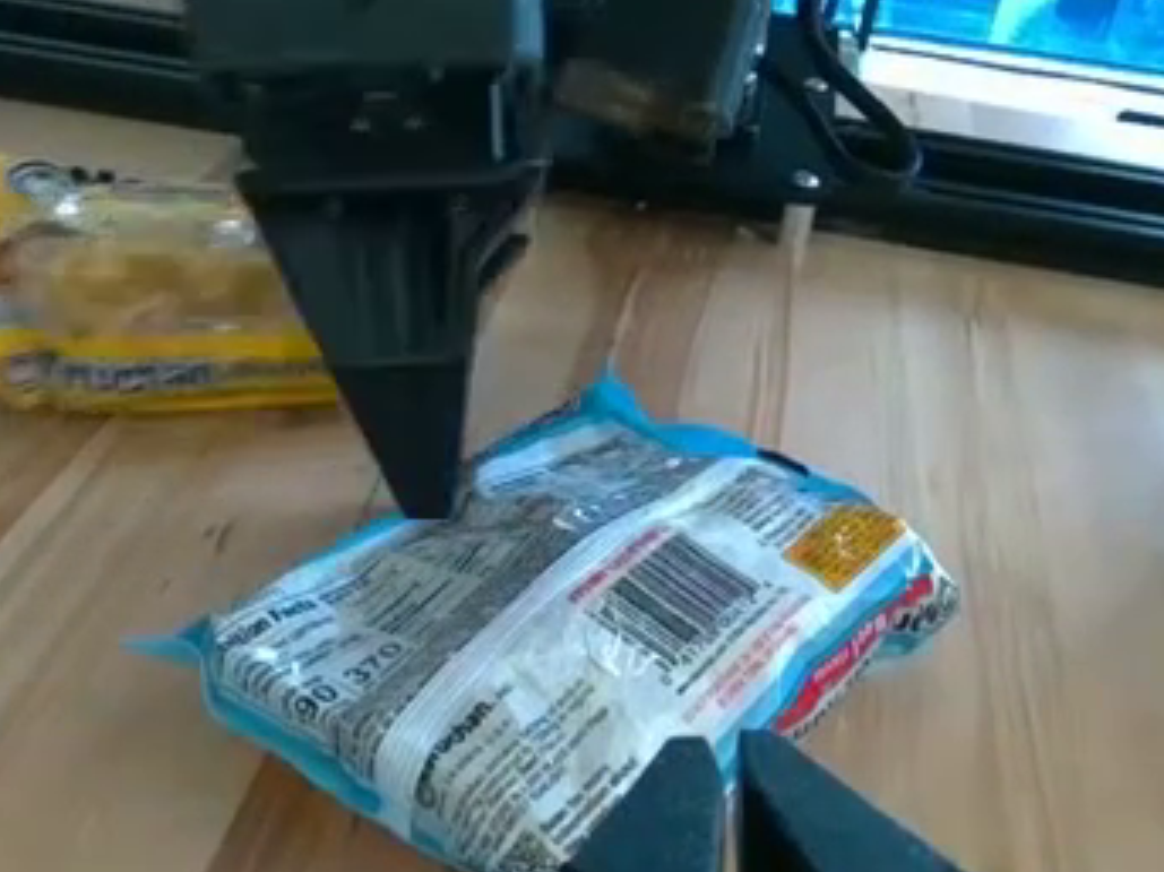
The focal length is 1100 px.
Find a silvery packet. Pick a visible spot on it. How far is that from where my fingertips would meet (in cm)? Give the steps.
Where the fingertips would meet: pixel (736, 774), depth: about 10.9 cm
Silvery packet: pixel (554, 639), depth: about 20.6 cm
Forward = object depth - fingertip depth = 20.6 - 10.9 = 9.7 cm
Right of the fingertips: about -2.5 cm
Down from the fingertips: about -0.9 cm
Straight-line distance = sqrt(forward^2 + right^2 + down^2) = sqrt(9.7^2 + (-2.5)^2 + (-0.9)^2) = 10.1 cm
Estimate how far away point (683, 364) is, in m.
0.36
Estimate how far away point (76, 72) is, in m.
0.45
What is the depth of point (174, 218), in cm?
32.2
